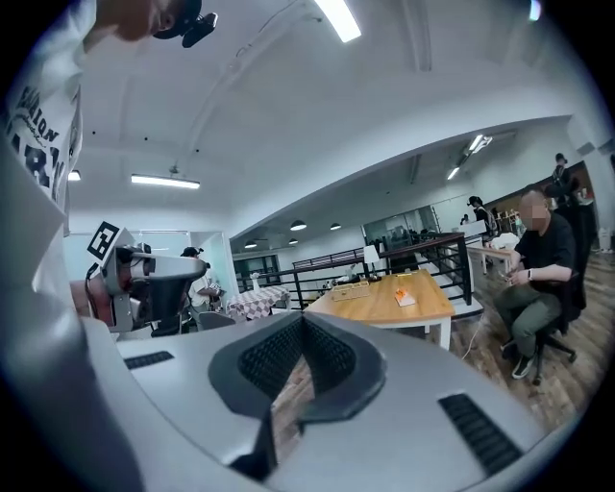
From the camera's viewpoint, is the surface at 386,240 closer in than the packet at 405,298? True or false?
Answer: False.
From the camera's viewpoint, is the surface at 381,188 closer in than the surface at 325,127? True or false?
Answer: False.
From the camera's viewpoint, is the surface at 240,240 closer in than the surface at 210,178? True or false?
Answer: False.
